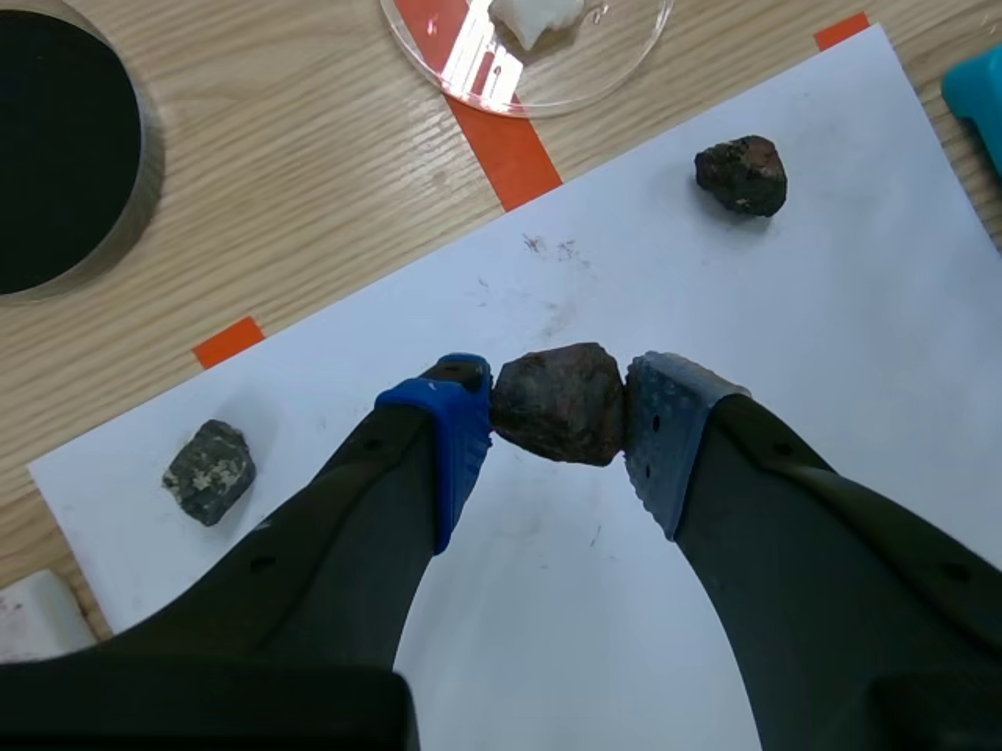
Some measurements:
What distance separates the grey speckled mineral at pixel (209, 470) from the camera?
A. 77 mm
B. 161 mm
B. 161 mm
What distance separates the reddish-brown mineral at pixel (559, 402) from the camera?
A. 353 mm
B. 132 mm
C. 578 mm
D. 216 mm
B. 132 mm
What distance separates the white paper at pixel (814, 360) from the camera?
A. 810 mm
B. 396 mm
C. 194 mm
C. 194 mm
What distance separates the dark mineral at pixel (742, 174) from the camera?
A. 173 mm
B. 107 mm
A. 173 mm
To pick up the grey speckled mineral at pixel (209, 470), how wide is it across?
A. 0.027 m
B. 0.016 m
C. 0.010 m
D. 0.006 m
A. 0.027 m
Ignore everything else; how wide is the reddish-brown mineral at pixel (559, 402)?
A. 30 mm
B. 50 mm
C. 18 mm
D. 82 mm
A. 30 mm
